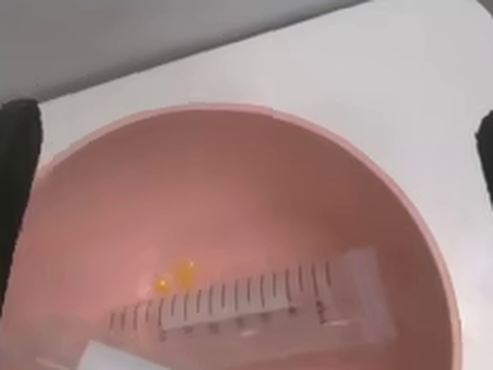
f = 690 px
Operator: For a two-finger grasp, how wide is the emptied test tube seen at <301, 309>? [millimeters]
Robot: About 32 mm.
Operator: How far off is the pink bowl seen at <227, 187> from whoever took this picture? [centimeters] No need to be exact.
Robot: About 26 cm.
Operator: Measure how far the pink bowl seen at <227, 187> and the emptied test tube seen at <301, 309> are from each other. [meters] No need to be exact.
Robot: About 0.05 m.
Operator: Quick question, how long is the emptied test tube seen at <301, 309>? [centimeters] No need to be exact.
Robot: About 9 cm.
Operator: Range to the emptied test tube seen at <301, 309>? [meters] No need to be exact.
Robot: About 0.26 m.
